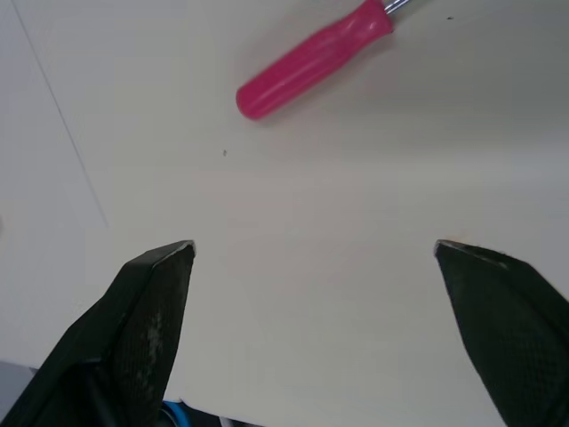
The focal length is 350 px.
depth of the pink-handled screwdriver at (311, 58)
Approx. 171 millimetres.
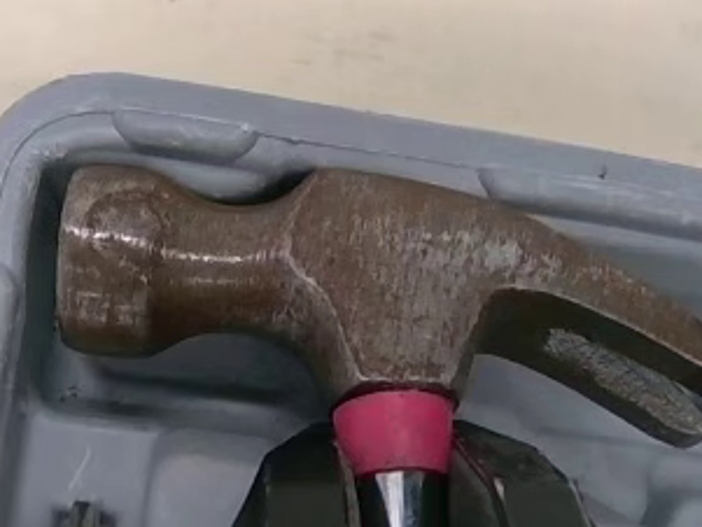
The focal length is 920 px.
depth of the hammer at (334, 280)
Approx. 93 millimetres.
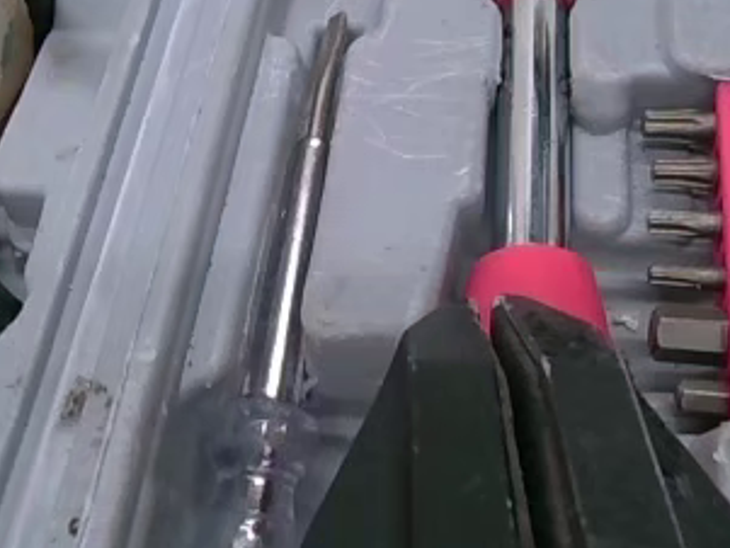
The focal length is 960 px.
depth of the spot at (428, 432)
Approx. 70 millimetres.
